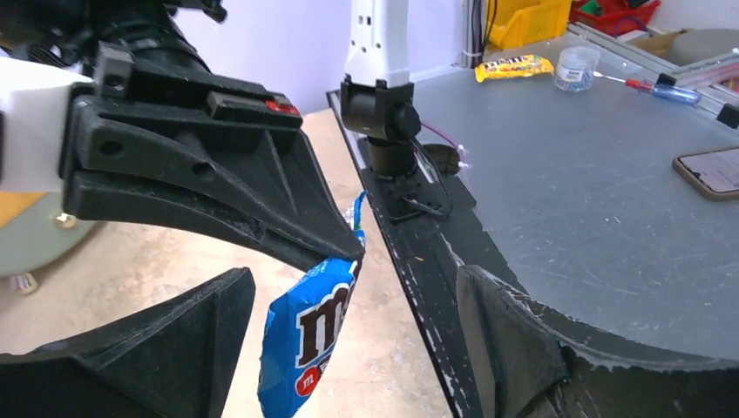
Q1. Please find the distance between the blue packet and the gripper's fingertips.
(1) 48 mm
(2) 24 mm
A1. (2) 24 mm

